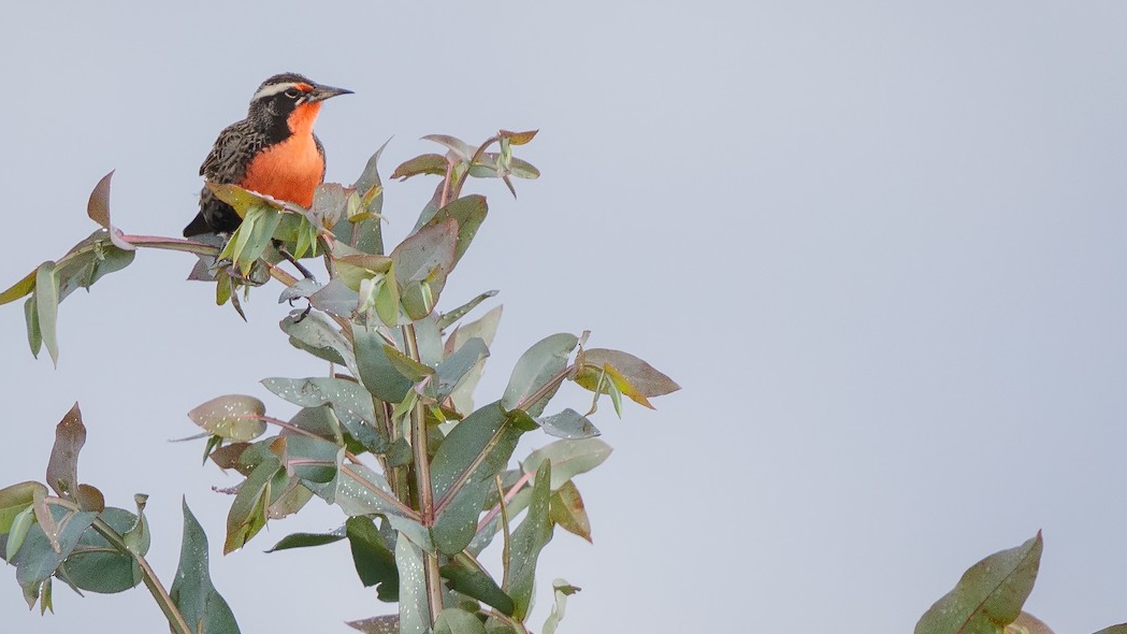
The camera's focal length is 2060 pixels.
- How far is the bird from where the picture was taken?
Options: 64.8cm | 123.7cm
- 123.7cm
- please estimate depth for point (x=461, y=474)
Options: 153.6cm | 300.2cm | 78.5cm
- 78.5cm
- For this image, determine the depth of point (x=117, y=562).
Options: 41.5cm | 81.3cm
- 81.3cm
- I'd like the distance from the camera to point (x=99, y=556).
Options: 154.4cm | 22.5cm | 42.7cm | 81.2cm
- 81.2cm
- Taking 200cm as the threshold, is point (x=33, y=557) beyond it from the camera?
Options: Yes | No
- No
